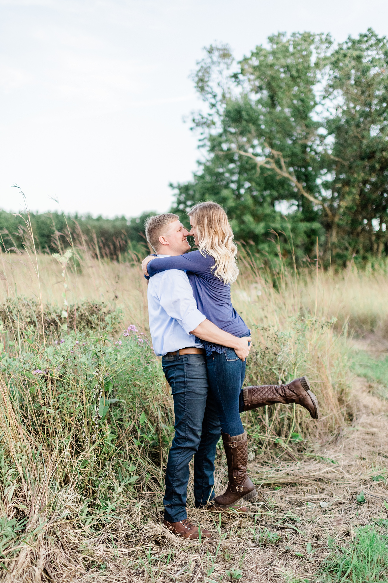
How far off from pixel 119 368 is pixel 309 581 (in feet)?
4.74

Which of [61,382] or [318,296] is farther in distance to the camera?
[318,296]

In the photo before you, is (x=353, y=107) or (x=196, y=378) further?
(x=353, y=107)

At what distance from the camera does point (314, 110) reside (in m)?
15.2

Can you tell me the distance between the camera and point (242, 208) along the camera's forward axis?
50.4 ft

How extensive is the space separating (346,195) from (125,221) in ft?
33.8

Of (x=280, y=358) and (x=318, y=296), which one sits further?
(x=318, y=296)

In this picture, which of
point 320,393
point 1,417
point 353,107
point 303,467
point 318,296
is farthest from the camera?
point 353,107

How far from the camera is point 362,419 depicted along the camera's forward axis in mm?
3771

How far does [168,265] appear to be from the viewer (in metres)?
2.16

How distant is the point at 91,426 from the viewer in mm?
2324

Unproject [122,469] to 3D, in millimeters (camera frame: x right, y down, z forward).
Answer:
(-441, 1100, 2523)

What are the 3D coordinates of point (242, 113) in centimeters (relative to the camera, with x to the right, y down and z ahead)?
(186, -684, 1577)

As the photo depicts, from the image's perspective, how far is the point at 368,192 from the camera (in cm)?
1422

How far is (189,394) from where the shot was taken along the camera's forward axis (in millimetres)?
2154

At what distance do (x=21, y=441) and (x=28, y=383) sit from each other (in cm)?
35

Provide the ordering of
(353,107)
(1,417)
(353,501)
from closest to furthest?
(1,417)
(353,501)
(353,107)

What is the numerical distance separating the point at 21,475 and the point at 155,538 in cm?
78

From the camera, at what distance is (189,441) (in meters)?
2.17

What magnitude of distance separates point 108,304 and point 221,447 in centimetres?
191

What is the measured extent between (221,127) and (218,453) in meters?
16.4

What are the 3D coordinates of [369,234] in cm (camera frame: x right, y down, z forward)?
(639, -208, 1486)

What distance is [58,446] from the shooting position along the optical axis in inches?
86.7
